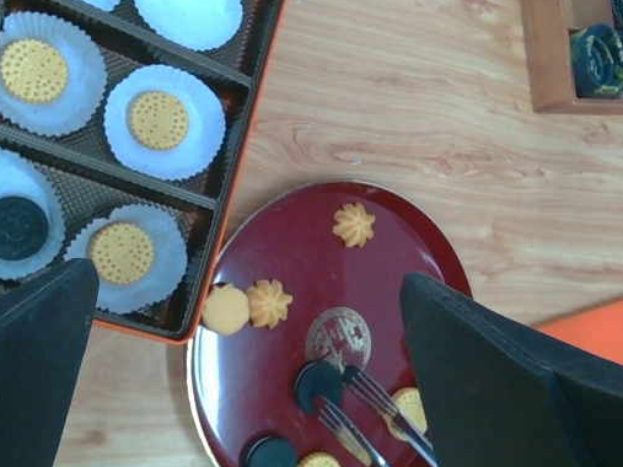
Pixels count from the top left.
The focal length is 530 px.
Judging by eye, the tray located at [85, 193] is 15.9 in from the camera.
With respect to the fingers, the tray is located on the left.
